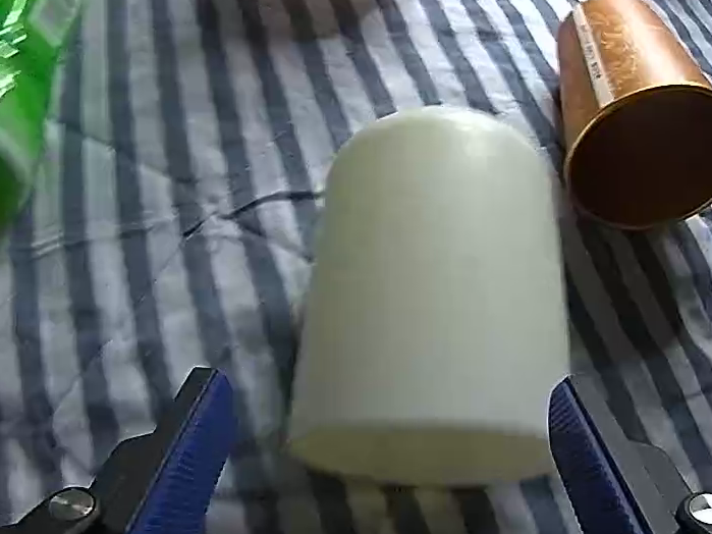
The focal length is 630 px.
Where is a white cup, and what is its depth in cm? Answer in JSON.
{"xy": [437, 336], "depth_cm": 13.6}
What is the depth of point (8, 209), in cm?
19.7
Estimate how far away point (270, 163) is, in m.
0.240
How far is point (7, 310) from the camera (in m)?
0.189
